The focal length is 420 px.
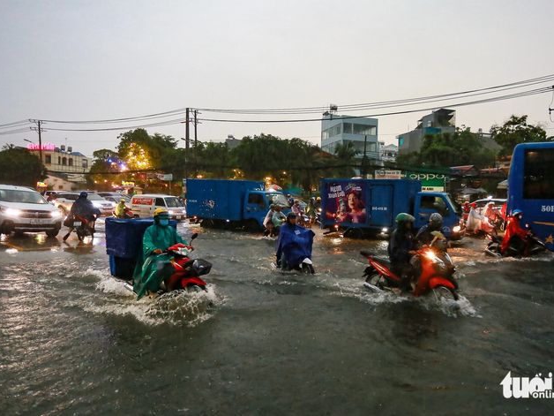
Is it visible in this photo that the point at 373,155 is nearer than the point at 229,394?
No

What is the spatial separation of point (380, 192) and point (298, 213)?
181 inches

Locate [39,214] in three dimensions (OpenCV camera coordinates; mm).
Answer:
(-7749, 202, 13823)

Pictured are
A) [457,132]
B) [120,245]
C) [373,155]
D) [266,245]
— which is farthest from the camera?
[373,155]

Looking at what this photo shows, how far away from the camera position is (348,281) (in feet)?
26.6

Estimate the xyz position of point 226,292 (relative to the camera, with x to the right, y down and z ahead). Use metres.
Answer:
(-0.87, 1.46, 7.20)

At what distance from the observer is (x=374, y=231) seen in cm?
1669

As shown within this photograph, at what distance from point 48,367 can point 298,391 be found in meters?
2.46

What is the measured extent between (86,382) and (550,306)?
6.50 meters

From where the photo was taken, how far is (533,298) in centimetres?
686

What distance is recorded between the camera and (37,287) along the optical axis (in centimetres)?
749

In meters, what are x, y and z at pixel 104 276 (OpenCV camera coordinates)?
(-3.37, 1.35, 8.26)

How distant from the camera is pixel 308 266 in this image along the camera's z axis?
8626mm

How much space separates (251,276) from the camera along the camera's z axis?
8650 millimetres

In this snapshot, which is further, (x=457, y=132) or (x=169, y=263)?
(x=457, y=132)

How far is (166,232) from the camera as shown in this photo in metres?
6.34

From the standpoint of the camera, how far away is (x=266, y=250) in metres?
12.7

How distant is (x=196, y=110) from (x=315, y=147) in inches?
488

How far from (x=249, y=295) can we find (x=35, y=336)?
3101mm

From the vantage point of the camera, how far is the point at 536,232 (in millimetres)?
11735

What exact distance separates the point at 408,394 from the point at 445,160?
136 feet

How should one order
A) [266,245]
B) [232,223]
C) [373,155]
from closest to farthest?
1. [266,245]
2. [232,223]
3. [373,155]

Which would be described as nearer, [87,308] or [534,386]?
[534,386]
